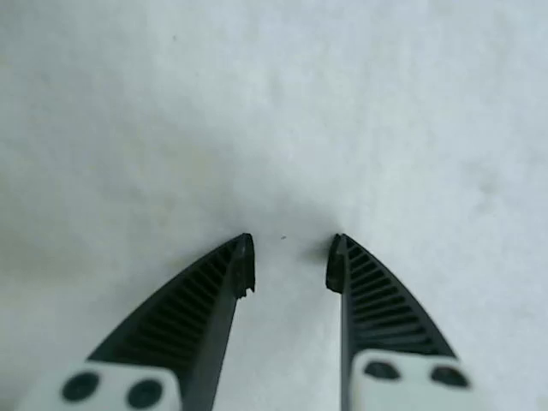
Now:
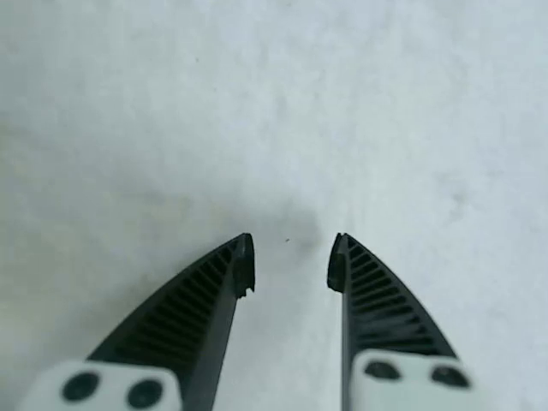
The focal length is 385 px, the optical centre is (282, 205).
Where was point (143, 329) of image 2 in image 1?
on the gripper
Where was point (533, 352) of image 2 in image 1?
out of view
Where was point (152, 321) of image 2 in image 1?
on the gripper
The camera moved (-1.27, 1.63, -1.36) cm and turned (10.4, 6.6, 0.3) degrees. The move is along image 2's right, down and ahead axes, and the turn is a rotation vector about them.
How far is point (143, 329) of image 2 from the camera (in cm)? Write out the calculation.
Same point in image 1: it moves with the camera, so can't triangulate
Estimated depth ≈ 8.6 cm
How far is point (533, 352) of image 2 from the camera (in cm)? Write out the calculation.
Same point in image 1: out of view, so can't triangulate
Estimated depth ≈ 16.0 cm
